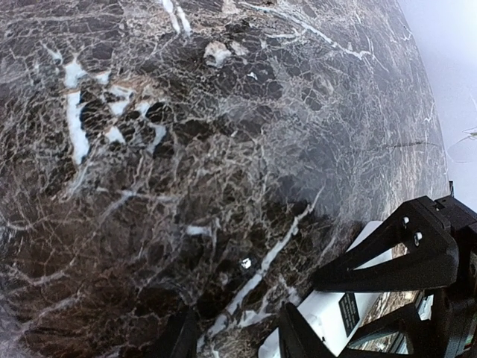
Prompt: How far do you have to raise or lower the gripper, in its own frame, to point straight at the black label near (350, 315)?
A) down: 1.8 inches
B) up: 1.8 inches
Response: A

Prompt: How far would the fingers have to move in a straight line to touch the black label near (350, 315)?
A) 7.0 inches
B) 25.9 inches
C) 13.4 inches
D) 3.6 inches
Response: D

